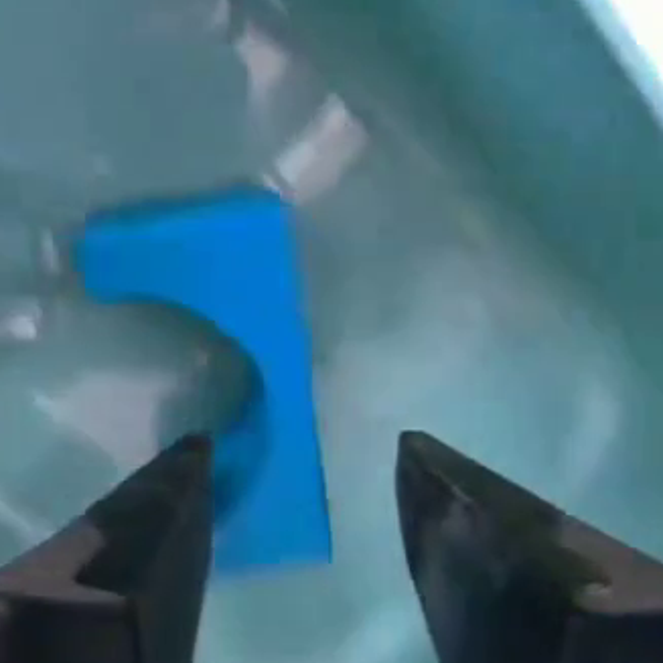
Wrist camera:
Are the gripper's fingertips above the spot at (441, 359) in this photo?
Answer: No.
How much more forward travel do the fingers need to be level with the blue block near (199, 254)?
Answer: 0.3 in.
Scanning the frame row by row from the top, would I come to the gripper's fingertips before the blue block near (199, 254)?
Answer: No.
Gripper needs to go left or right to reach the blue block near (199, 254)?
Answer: Left.
